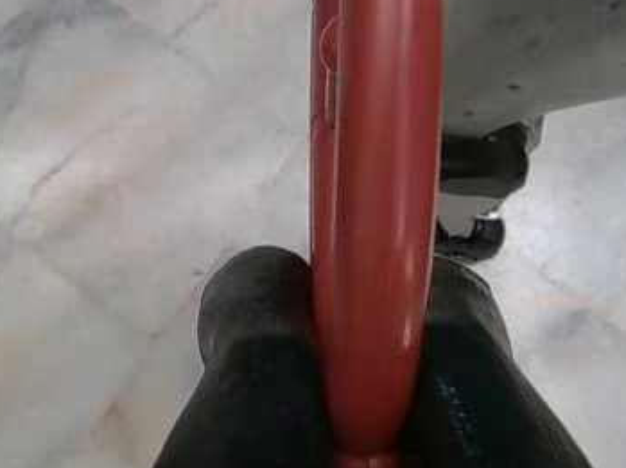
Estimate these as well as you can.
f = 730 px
> Would you say the spot at (271, 363) or the spot at (268, 36) is farther from the camera?
A: the spot at (271, 363) B: the spot at (268, 36)
B: the spot at (268, 36)
> The spot at (382, 413) or the spot at (51, 291), farther from camera?
A: the spot at (51, 291) B: the spot at (382, 413)
A: the spot at (51, 291)
> How far away does the spot at (158, 112) sit from the point where this was shot?
A: 2487 millimeters B: 4321 millimeters C: 1431 millimeters D: 824 millimeters
D: 824 millimeters
> From the camera, how far is the spot at (465, 122)?
A: 858 millimeters B: 1823 millimeters C: 404 millimeters D: 3871 millimeters
C: 404 millimeters
> Is the spot at (338, 182) more distant from the camera than 40 millimeters?
A: Yes B: No
A: Yes
> How far from the spot at (51, 291) is the spot at (158, 112)?
A: 500 millimeters B: 1082 millimeters C: 231 millimeters
C: 231 millimeters
